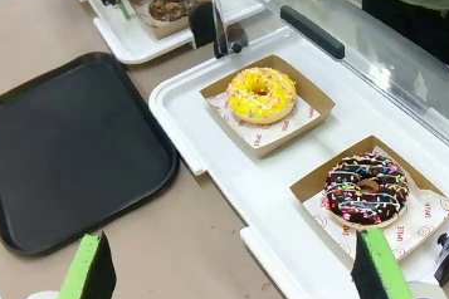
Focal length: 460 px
Prompt: the donut seen at (259, 92) or the shallow brown cardboard box seen at (162, 29) nearer to camera
[A] the donut
[B] the shallow brown cardboard box
Response: [A] the donut

Prompt: How far is the black tray from where the picture was taken?
[A] 0.616 metres
[B] 0.253 metres
[C] 0.395 metres
Response: [A] 0.616 metres

Prompt: How wide is the donut seen at (259, 92), so I know how far to open the claw?
[A] 0.089 metres
[B] 0.125 metres
[C] 0.064 metres
Response: [A] 0.089 metres

